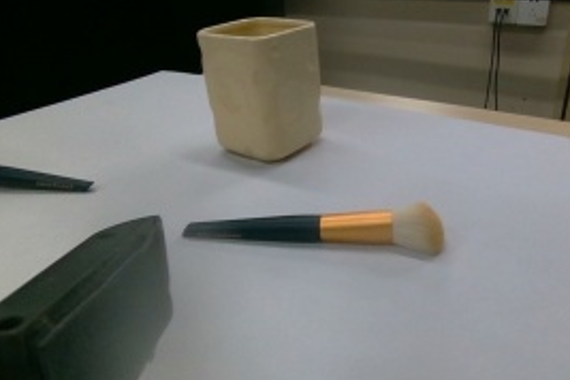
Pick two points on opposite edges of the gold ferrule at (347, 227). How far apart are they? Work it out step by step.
Physical size ≈ 4.5 cm
Endpoints: (321, 227), (391, 227)
Apparent size = 391 − 321 = 70 px
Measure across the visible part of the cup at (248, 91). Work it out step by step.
Physical size ≈ 9.6 cm
Endpoints: (209, 98), (319, 80)
Apparent size = √((319 − 209)² + (98 − 80)²) = 111 px
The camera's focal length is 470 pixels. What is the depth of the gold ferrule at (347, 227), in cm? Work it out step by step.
Distance from the camera = focal length × physical size / apparent size = 470 × 4.5 / 70 = 30.2 cm
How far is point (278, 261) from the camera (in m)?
0.288
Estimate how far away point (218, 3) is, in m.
1.182
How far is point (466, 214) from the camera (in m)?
0.326
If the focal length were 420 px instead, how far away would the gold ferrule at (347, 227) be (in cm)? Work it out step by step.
Distance from the camera = focal length × physical size / apparent size = 420 × 4.5 / 70 = 27.0 cm
